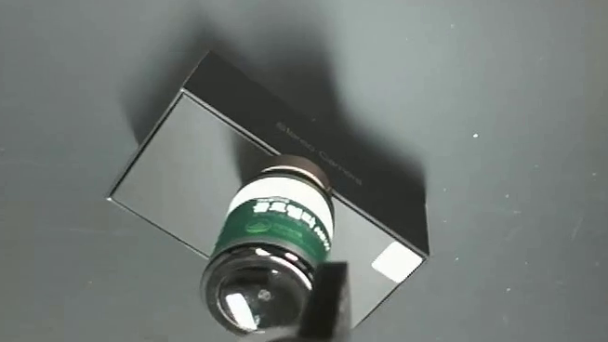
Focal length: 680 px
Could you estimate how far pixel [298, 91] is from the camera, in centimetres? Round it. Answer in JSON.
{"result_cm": 51}
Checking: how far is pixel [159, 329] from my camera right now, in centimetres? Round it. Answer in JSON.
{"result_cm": 63}
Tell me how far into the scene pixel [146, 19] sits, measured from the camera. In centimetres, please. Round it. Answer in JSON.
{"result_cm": 50}
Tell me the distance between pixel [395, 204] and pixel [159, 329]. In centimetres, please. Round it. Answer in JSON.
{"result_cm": 26}
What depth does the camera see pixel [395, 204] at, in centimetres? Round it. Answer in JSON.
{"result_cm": 50}
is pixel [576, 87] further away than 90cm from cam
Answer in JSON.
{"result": false}
